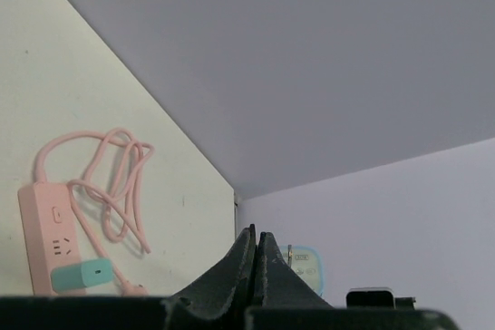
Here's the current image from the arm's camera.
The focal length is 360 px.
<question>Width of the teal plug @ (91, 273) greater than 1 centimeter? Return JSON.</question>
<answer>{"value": true}</answer>
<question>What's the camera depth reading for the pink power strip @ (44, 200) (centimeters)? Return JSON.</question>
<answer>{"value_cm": 38.4}</answer>
